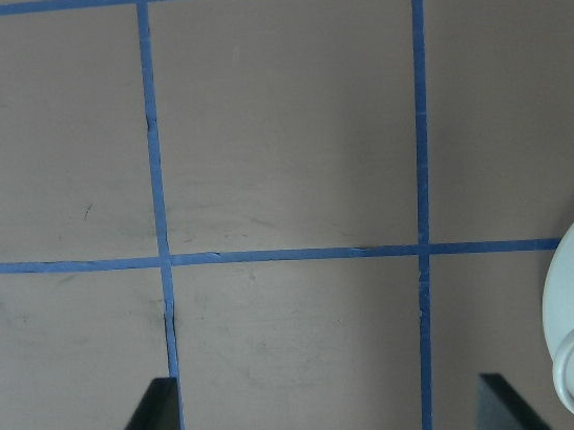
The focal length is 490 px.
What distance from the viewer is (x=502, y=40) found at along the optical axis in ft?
1.348

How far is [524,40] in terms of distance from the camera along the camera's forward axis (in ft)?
1.344

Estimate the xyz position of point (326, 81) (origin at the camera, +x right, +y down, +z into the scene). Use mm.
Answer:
(35, -118, 425)

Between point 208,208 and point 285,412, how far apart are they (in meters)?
0.210

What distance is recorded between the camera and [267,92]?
1.410ft

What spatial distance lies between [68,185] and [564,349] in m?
0.426

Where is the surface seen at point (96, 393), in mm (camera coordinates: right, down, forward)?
(-188, 177, 480)

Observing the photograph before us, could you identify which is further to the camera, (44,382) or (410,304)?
(44,382)

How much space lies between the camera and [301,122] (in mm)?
431

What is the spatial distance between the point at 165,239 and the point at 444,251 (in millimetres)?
256

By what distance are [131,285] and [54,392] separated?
0.458 feet

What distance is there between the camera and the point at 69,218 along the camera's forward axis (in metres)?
0.458

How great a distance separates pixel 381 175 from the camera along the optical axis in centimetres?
43.3

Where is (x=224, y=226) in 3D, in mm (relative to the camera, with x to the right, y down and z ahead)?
(-58, 10, 449)

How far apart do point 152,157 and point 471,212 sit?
0.292 metres

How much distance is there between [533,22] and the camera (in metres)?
0.407

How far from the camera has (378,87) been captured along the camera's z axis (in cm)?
42.3

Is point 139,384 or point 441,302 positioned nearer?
point 441,302

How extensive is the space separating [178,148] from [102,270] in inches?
5.45

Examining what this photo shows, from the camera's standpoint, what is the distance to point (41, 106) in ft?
1.461

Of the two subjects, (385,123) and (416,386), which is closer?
(385,123)
